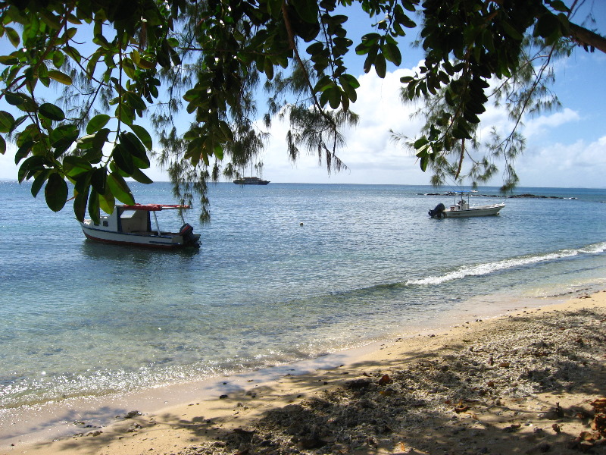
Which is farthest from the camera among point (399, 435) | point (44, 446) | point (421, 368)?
point (421, 368)

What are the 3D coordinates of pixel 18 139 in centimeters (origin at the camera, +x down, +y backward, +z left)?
(-48, -263, 156)

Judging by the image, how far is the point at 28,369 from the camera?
684cm

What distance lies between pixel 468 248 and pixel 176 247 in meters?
13.3

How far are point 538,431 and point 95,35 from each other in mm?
3763

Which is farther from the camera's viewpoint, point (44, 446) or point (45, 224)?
point (45, 224)

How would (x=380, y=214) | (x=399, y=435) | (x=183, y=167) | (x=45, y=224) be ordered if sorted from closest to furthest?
(x=399, y=435) → (x=183, y=167) → (x=45, y=224) → (x=380, y=214)

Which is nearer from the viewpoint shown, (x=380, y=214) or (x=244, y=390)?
(x=244, y=390)

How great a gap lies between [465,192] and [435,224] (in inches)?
1105

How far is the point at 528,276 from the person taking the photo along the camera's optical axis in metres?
14.5

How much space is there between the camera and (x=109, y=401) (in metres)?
5.54

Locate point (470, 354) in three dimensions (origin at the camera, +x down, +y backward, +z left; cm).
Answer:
(145, -549, -192)

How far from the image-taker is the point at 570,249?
21.3 meters

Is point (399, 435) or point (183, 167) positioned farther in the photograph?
point (183, 167)

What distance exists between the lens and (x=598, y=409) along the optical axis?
3.31 m

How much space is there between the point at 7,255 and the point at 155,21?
20.6m

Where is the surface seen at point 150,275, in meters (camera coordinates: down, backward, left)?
(1.61, -16.02, 5.10)

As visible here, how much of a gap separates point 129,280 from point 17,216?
30.2 meters

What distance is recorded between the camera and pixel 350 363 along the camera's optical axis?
20.9 ft

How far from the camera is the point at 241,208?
5403 centimetres

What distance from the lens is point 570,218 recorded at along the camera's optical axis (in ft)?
140

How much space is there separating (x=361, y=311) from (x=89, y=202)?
29.6 feet

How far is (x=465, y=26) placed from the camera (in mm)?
3727
